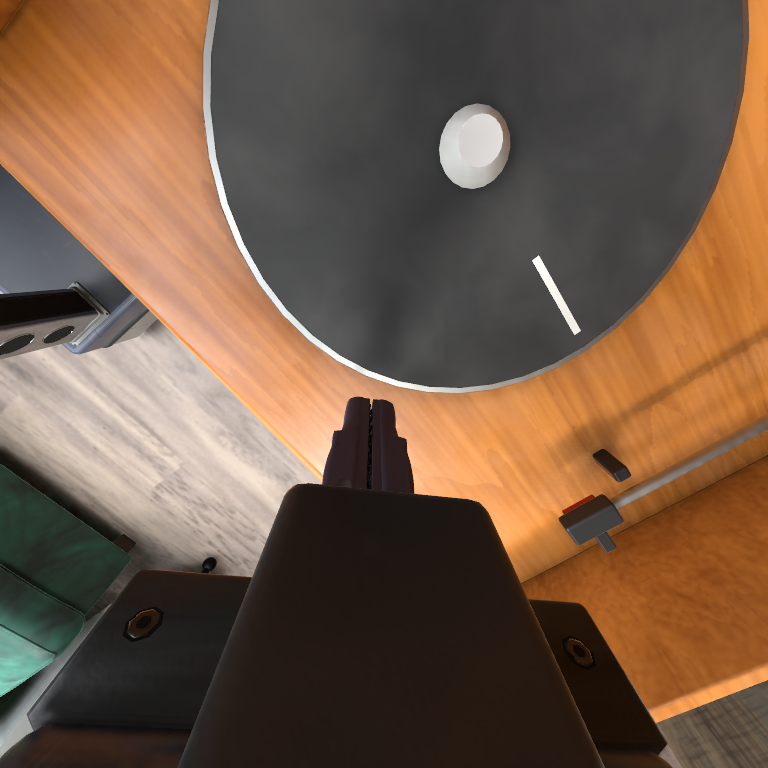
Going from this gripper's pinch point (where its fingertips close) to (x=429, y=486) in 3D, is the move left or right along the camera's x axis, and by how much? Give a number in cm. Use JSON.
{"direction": "right", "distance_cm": 4.1}

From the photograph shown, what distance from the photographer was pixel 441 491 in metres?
0.24

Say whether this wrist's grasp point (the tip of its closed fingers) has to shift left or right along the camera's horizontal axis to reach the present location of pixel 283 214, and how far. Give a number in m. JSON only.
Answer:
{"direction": "left", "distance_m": 0.042}

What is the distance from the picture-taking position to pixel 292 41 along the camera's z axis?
0.14 metres

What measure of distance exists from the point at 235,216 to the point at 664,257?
0.22 meters

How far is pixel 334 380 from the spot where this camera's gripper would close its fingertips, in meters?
0.05

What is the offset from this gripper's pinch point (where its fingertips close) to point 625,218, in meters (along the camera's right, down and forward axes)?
(0.129, -0.098, -0.007)

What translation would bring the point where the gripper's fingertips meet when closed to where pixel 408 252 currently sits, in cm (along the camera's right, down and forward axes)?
(2.0, -8.3, -0.3)

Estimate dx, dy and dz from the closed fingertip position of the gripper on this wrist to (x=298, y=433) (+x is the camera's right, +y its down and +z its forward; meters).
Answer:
(-0.051, 0.019, 0.050)

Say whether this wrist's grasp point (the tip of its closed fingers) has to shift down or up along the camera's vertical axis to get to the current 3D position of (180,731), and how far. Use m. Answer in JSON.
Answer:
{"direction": "down", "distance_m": 0.026}

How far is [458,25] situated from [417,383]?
16.0cm

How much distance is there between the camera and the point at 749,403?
0.22m

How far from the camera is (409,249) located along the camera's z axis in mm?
164

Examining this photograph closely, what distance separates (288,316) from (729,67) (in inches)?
9.11

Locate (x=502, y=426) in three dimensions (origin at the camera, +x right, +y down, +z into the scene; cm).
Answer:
(8.1, 2.9, 21.9)

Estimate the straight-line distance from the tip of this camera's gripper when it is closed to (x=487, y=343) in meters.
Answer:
0.08

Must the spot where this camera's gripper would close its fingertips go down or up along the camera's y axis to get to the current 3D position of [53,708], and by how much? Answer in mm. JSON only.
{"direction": "down", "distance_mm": 23}

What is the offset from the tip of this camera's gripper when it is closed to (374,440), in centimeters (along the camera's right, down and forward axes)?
(0.4, 0.7, -4.2)

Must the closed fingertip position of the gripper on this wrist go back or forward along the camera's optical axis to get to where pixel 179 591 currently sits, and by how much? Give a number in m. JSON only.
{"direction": "back", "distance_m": 0.116}

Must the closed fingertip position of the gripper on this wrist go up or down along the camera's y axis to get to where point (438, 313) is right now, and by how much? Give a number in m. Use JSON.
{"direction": "up", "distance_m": 0.054}
